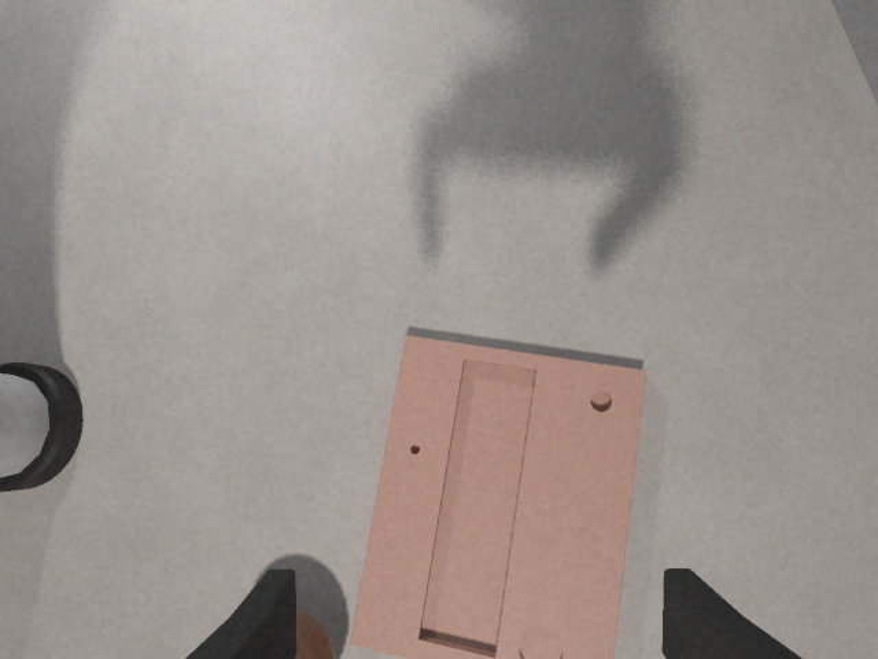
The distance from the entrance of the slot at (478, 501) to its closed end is 0.8 centimetres.
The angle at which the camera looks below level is 77 degrees.
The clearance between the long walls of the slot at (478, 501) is 4.6 centimetres.
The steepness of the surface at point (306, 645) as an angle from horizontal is 66 degrees.
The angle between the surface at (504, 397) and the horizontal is 0 degrees.
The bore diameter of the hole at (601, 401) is 1.3 centimetres.
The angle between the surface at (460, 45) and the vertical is 90 degrees.
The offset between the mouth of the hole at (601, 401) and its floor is 0.7 centimetres.
